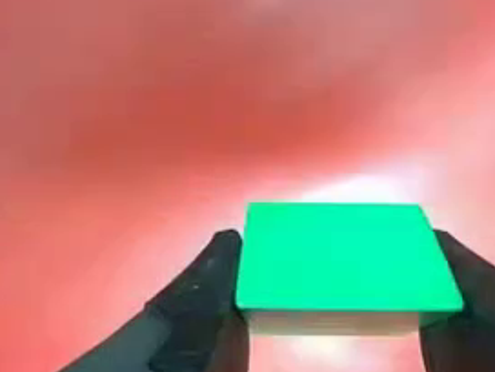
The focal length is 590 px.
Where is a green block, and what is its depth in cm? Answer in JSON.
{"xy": [343, 263], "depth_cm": 9.0}
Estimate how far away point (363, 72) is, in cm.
17.5
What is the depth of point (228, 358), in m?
0.065
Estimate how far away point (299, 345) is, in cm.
19.1
